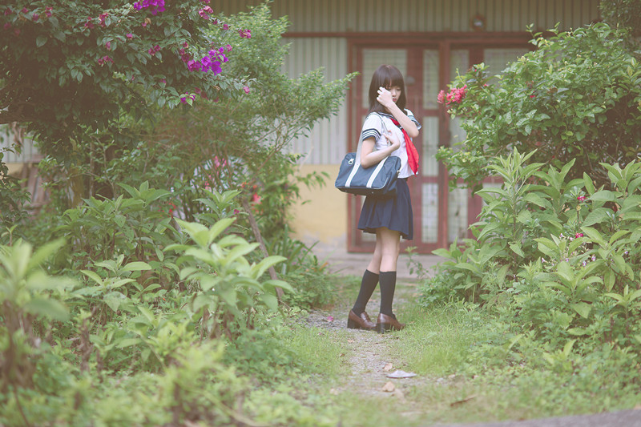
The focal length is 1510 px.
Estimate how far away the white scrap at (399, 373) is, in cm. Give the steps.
Edges: (386, 374), (416, 374)
Physical size ≈ 14.3 cm
Apparent size = 416 − 386 = 30 px
Distance from the camera = focal length × physical size / apparent size = 1510 × 14.3 / 30 = 719.8 cm
